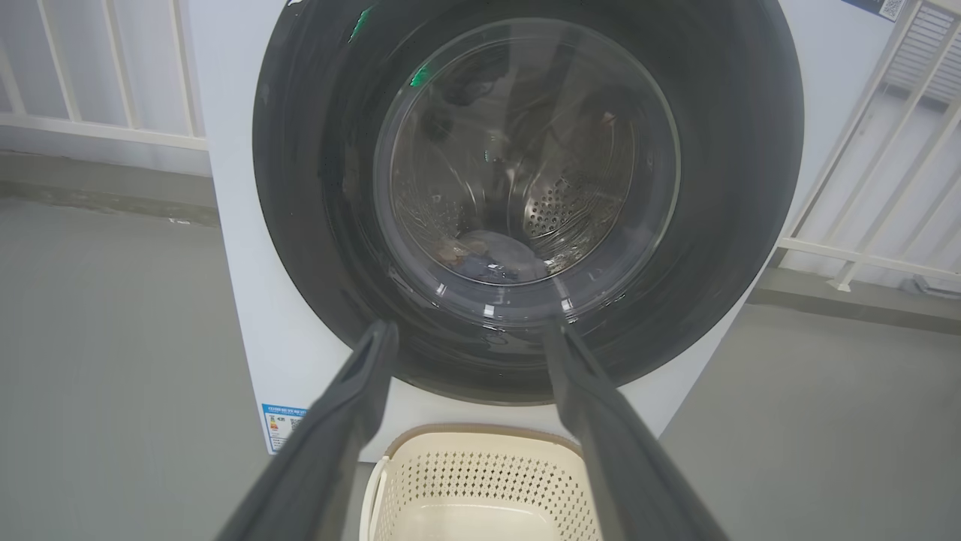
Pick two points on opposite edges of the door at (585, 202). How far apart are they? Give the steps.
True size ≈ 44.1 cm
Edges: (260, 202), (789, 202)
Size in the image = 789 - 260 = 529 px
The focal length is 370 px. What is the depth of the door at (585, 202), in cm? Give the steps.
Distance from the camera = focal length · true size / size in the image = 370 · 44.1 / 529 = 30.8 cm
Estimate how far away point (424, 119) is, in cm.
32.6
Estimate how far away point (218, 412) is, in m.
0.575
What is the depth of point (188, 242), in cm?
98.5
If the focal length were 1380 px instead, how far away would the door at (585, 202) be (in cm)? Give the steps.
Distance from the camera = focal length · true size / size in the image = 1380 · 44.1 / 529 = 115.0 cm
